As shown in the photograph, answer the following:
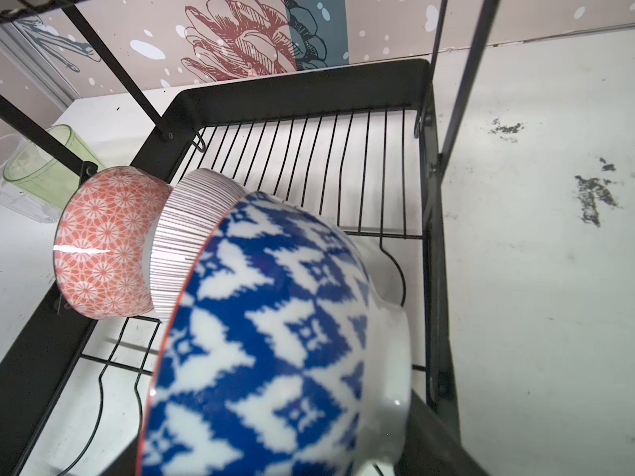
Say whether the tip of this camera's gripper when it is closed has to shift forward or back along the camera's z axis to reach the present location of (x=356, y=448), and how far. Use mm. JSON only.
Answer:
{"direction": "back", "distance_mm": 28}

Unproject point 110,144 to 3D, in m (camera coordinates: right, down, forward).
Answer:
(-0.347, -0.146, 0.415)

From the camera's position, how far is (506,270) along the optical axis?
0.218 meters

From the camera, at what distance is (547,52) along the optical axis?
33.0 centimetres

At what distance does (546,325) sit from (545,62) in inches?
11.44

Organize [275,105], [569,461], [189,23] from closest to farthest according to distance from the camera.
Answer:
[569,461], [275,105], [189,23]

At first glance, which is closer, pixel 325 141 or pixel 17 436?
pixel 17 436

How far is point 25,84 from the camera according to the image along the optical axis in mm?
500

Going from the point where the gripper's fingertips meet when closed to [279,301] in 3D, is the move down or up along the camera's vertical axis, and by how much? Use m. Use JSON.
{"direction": "up", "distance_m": 0.035}

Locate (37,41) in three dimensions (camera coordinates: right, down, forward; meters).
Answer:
(-0.559, -0.368, 0.478)

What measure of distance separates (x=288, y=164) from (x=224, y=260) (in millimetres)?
242

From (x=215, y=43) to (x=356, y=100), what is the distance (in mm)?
310

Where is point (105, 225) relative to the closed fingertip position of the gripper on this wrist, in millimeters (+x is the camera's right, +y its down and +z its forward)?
(-128, -56, 66)

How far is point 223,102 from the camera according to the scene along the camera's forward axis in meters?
0.316

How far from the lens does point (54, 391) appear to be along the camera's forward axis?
0.198m

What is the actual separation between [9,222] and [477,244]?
2.035 feet

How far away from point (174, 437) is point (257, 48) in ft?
1.680

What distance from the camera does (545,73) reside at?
31.3cm

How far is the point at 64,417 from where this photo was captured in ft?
0.703

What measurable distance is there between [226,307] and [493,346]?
0.203 meters

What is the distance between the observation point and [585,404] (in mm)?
174

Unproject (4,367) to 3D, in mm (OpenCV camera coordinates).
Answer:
(-220, 85, 169)

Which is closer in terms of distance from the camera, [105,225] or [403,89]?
[105,225]

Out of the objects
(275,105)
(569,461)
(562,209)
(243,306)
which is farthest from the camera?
(275,105)

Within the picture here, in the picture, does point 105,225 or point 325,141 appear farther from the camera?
point 325,141

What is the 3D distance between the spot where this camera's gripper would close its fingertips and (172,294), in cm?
9.3

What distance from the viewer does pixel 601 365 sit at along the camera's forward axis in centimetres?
18.2
